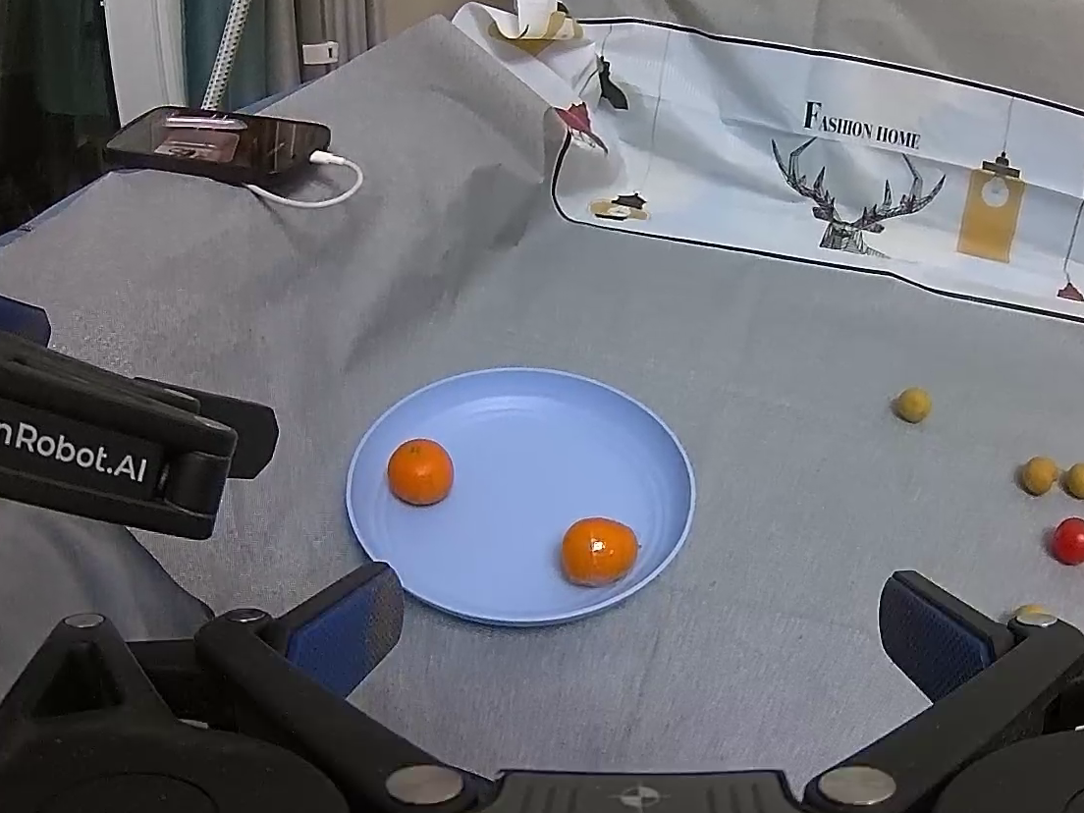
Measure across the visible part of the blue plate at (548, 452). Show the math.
Actual size ≈ 20.0 cm
Opposite edges: (347, 496), (694, 496)
Size in the image = 694 − 347 = 347 px
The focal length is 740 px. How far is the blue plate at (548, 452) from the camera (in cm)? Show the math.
Depth = focal length × actual size / size in the image = 740 × 20.0 / 347 = 42.7 cm
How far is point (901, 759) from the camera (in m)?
0.061
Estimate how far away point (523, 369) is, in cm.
48.9
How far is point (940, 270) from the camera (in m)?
0.706
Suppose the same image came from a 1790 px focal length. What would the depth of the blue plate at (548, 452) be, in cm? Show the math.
Depth = focal length × actual size / size in the image = 1790 × 20.0 / 347 = 103.2 cm
